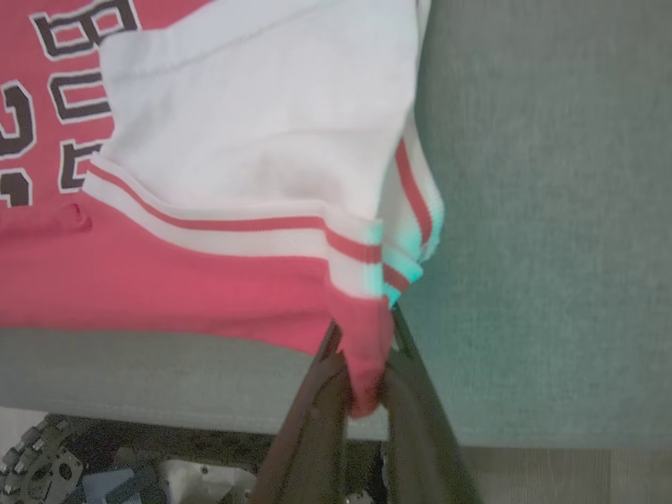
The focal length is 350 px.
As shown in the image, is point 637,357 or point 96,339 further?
point 96,339

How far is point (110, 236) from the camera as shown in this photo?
16.3 centimetres

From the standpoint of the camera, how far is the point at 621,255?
0.404ft

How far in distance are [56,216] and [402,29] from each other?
0.18 metres

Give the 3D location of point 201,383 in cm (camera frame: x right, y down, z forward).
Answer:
(-7.2, 7.0, 18.5)

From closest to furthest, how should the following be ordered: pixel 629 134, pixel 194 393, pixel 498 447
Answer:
1. pixel 629 134
2. pixel 498 447
3. pixel 194 393

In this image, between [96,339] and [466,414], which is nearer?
[466,414]

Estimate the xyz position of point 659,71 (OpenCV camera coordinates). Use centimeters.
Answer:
(11.7, -6.6, 11.7)

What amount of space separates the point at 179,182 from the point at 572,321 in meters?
0.17

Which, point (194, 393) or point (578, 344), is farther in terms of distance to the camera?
point (194, 393)

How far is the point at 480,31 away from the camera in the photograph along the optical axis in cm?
13.2

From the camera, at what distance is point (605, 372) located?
0.416 feet

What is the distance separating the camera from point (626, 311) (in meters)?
0.12

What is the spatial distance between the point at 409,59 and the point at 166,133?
0.10 metres

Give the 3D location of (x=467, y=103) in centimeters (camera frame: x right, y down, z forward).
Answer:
(5.1, -5.8, 13.5)

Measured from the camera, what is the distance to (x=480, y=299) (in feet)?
0.46

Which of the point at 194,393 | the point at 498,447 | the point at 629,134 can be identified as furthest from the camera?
the point at 194,393

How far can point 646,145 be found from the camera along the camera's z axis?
0.12m

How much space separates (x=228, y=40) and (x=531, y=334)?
0.17m

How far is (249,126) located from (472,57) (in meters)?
0.09

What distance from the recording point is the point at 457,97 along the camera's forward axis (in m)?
0.14

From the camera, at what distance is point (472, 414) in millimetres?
144

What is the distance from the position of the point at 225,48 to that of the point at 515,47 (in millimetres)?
116
